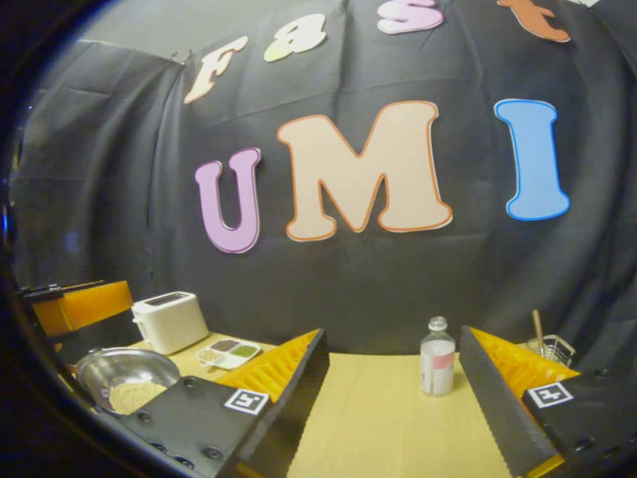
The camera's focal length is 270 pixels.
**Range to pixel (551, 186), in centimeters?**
37.0

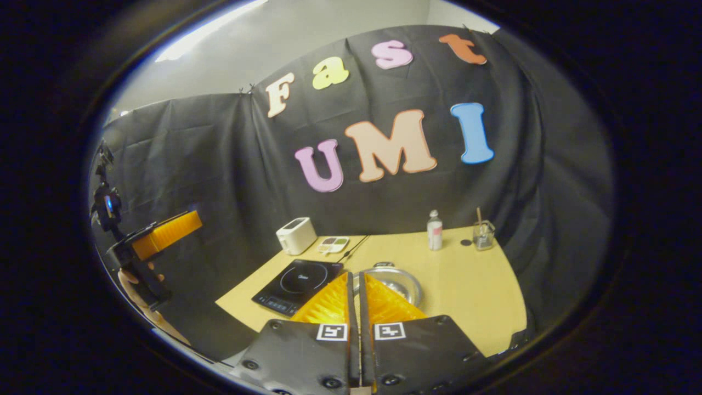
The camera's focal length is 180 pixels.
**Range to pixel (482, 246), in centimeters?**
55.3

